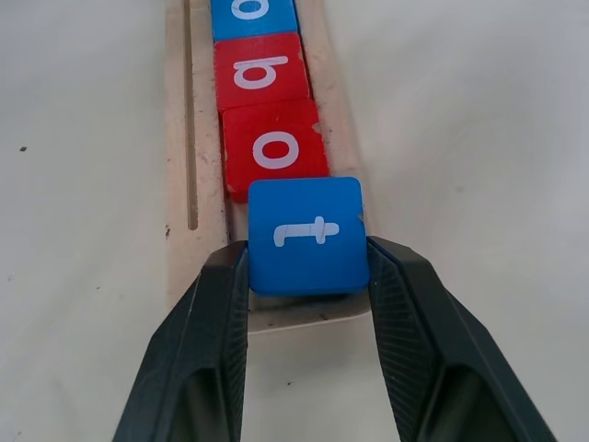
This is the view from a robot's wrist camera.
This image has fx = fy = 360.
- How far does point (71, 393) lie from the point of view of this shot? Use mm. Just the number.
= 109
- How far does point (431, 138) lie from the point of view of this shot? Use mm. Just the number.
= 129
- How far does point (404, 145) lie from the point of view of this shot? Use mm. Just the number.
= 128
